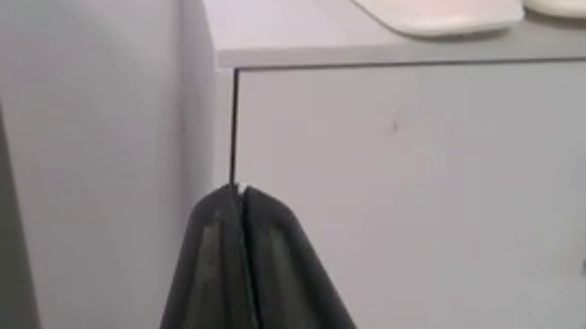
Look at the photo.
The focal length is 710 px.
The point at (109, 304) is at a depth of 73.5cm.
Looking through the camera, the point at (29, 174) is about 65.7cm away.
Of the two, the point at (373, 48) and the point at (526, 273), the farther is the point at (526, 273).
